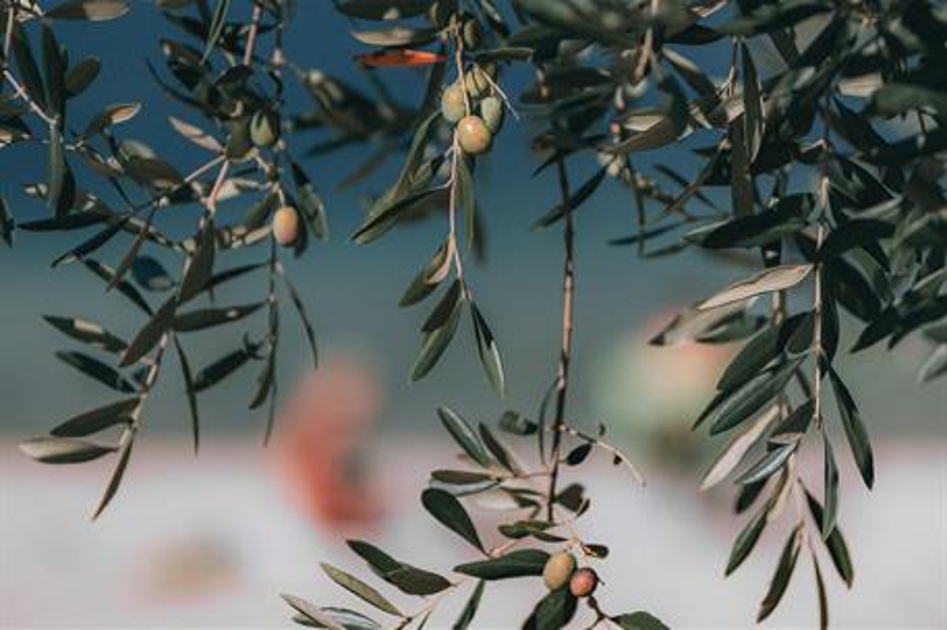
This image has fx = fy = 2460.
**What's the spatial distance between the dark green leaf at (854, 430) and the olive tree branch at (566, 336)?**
190 mm.

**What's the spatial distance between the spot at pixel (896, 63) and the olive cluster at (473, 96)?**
209 mm.

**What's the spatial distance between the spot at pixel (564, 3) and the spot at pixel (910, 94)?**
146 mm.

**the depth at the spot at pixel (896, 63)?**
1063 mm.

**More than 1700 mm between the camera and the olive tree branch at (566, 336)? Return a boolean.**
False

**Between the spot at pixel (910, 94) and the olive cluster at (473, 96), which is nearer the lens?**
The spot at pixel (910, 94).

